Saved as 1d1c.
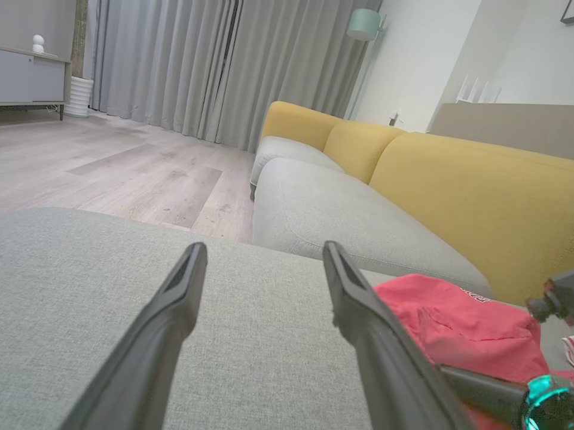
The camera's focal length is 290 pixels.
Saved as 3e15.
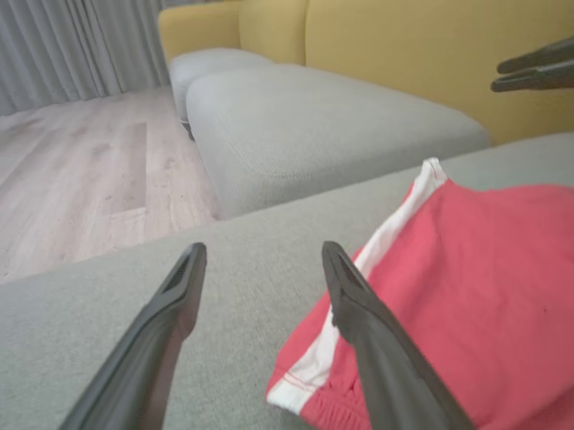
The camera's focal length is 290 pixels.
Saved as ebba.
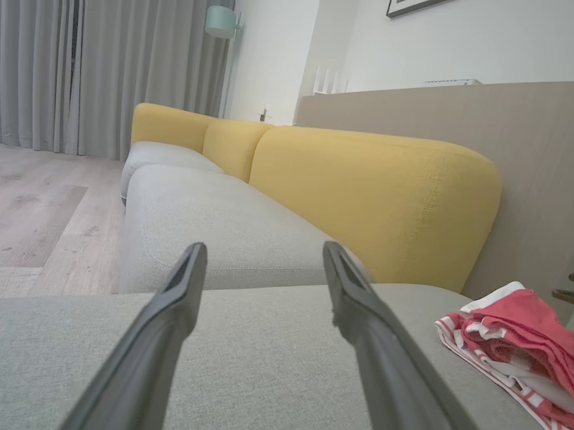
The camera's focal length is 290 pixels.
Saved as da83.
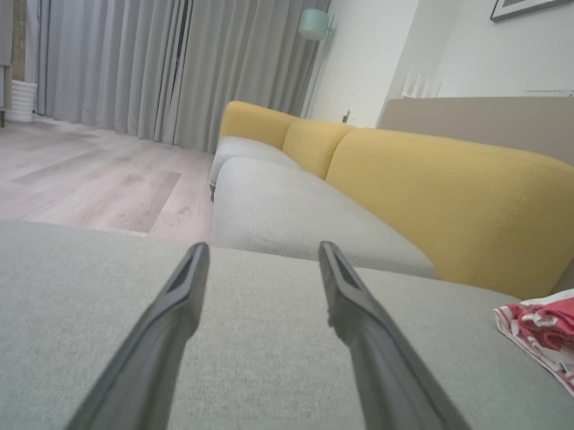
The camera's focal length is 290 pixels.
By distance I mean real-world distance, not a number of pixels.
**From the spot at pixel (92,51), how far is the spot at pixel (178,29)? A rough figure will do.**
Roughly 93 cm

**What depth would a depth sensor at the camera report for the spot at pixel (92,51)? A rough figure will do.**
Roughly 293 cm

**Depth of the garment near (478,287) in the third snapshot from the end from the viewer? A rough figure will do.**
Roughly 19 cm

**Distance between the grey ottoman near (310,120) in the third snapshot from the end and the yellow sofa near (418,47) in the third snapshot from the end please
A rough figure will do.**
Roughly 45 cm

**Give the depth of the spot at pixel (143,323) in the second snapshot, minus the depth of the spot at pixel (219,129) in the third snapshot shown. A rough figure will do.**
-216 cm

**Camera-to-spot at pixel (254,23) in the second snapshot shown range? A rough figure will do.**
Roughly 196 cm

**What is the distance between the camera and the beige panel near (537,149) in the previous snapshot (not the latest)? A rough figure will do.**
Roughly 79 cm

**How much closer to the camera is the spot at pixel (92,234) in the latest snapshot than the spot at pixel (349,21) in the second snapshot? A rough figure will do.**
72 cm

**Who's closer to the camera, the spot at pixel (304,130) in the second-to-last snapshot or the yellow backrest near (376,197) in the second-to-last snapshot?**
The yellow backrest near (376,197) in the second-to-last snapshot

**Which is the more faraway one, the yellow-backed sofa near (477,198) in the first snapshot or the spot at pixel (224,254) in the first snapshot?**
The yellow-backed sofa near (477,198) in the first snapshot

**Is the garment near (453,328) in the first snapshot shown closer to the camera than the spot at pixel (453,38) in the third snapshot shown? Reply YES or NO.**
YES

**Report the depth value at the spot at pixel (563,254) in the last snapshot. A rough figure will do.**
Roughly 78 cm

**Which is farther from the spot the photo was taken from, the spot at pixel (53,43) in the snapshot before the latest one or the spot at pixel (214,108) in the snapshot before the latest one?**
The spot at pixel (214,108) in the snapshot before the latest one

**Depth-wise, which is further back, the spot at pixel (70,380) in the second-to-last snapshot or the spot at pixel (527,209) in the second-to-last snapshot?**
The spot at pixel (527,209) in the second-to-last snapshot

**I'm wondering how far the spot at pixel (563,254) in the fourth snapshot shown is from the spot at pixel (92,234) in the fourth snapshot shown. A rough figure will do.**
Roughly 106 cm

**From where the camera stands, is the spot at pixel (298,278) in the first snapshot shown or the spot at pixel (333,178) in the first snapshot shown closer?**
The spot at pixel (298,278) in the first snapshot shown

